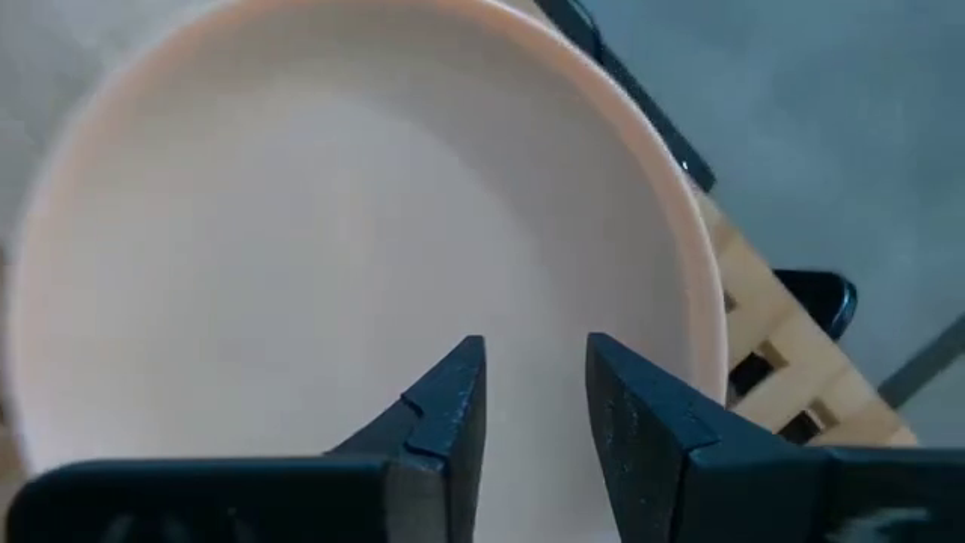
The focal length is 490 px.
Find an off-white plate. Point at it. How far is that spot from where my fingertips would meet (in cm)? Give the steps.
Where the fingertips would meet: at (538, 356), depth ≈ 10.9 cm
Off-white plate: at (359, 181), depth ≈ 14.3 cm
Ahead = object depth − fingertip depth = 14.3 − 10.9 = 3.4 cm
Right of the fingertips ≈ -4.9 cm
Down from the fingertips ≈ -4.5 cm
Distance = √(ahead² + right² + down²) = √(3.4² + (-4.9)² + (-4.5)²) = 7.5 cm
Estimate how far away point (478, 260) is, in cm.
14.3
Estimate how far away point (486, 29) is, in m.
0.12
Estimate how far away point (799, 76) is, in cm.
101.1
